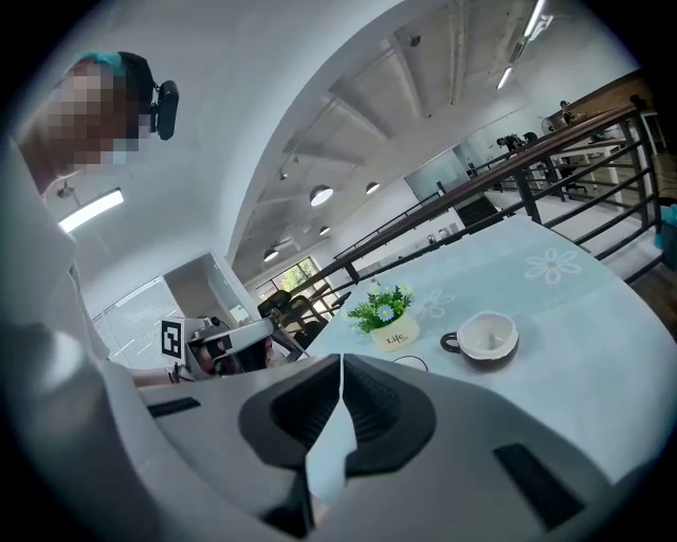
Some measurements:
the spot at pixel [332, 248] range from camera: 672.8 centimeters
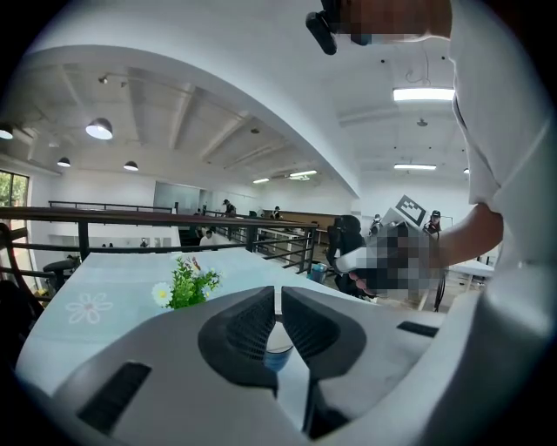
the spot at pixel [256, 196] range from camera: 653.7 centimeters
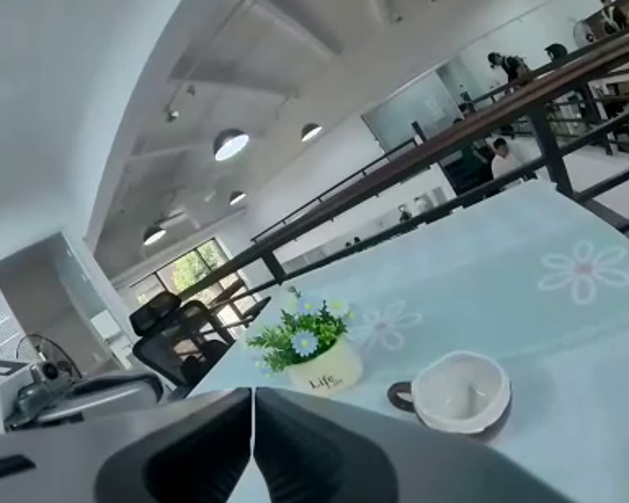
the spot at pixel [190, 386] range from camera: 105.9 centimeters
